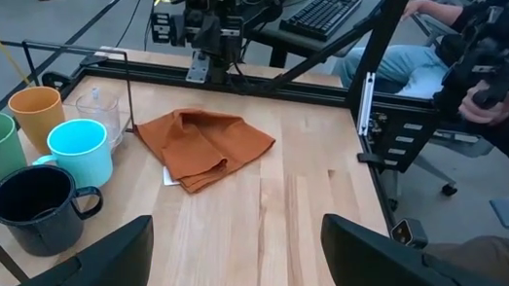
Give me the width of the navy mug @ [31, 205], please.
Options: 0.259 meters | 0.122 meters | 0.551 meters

0.122 meters

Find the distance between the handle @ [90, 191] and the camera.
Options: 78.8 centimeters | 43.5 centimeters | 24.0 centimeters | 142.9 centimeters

43.5 centimeters

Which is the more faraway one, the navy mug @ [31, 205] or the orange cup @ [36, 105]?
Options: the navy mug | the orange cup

the orange cup

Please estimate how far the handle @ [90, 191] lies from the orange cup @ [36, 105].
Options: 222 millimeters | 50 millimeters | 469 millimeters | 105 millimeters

222 millimeters

